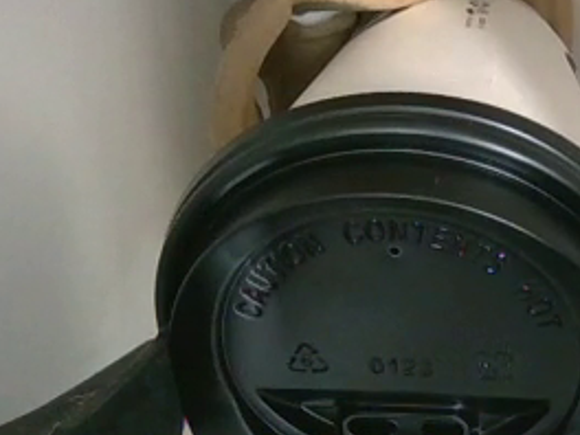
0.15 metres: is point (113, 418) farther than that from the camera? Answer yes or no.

No.

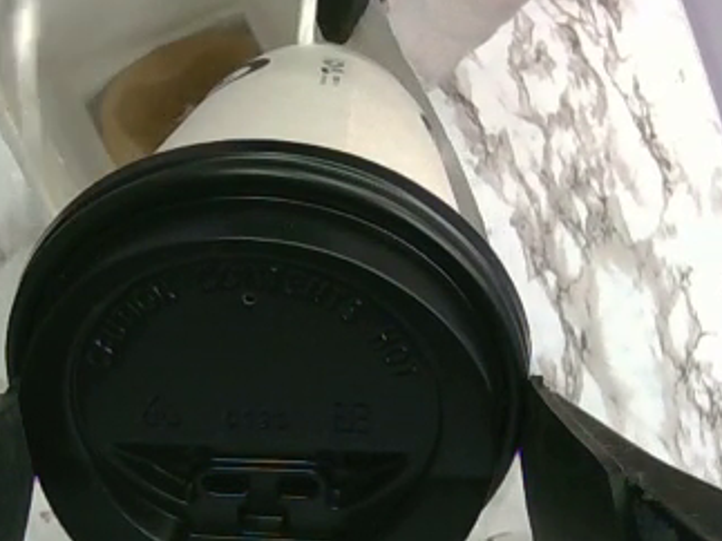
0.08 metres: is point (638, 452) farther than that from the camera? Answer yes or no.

Yes.

